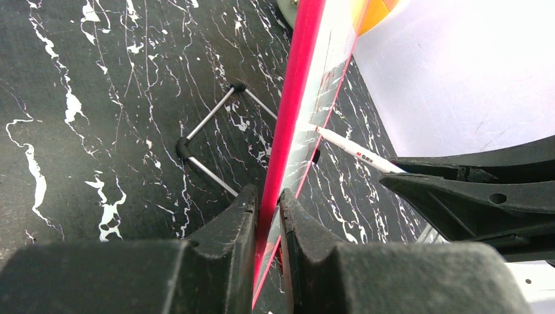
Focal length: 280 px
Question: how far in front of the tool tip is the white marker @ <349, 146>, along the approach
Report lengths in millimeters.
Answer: approximately 78 millimeters

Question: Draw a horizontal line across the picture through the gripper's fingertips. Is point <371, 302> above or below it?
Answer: below

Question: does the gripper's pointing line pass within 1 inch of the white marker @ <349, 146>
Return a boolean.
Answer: false

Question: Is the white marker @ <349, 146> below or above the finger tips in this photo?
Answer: above

